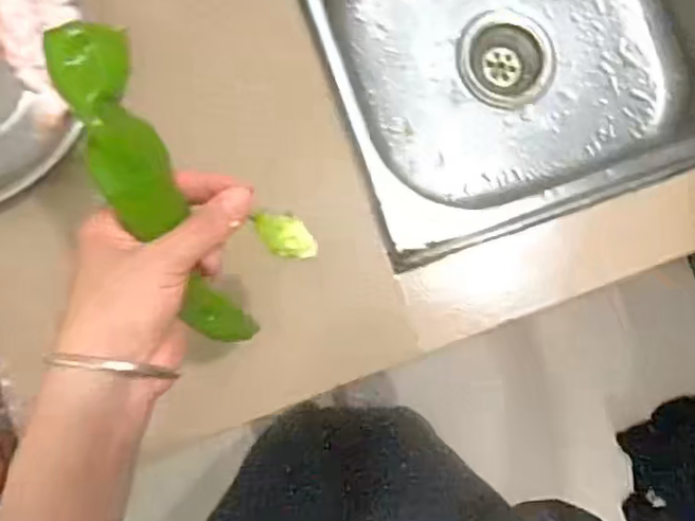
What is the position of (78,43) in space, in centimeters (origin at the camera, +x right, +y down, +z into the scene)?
(-11.7, -9.8, 34.1)

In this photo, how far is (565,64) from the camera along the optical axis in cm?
75.4

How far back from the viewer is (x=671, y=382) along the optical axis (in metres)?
1.331

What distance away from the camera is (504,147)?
0.754 m

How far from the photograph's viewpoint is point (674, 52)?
720mm

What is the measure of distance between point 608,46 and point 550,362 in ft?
2.521

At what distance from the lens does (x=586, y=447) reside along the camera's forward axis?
1369mm

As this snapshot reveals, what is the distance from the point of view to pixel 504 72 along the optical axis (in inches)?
31.09

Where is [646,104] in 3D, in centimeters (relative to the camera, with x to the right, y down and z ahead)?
(33.3, -17.2, 72.8)

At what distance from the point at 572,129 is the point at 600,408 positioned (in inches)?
31.68

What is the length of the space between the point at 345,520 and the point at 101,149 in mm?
388

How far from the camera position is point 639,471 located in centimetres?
135.0

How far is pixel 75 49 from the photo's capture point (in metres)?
0.339

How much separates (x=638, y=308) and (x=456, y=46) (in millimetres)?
800

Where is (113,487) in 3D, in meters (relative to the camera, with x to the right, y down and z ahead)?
(-0.108, 0.110, 0.361)

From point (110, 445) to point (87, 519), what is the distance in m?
0.034

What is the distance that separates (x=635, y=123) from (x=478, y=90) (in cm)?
17.7

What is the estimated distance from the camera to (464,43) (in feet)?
2.501
